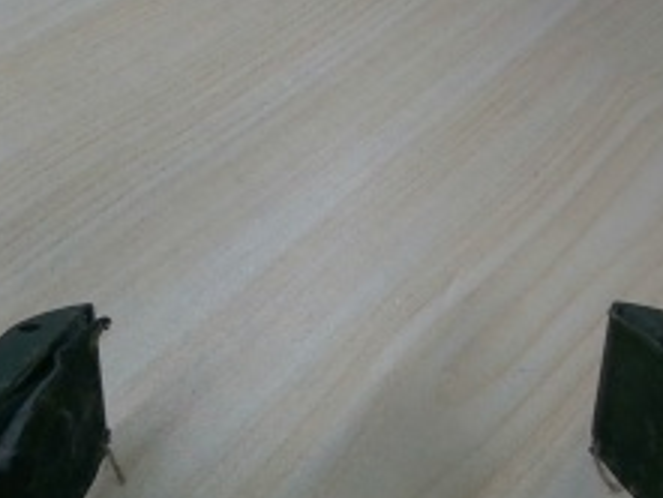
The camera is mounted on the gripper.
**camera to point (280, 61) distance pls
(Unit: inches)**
6.5 in

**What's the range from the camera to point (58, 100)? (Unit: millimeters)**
148 mm

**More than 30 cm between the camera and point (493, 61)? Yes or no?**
no

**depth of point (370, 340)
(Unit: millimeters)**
130 mm

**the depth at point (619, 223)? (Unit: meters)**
0.156 m

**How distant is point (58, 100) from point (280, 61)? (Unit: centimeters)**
5.4 cm

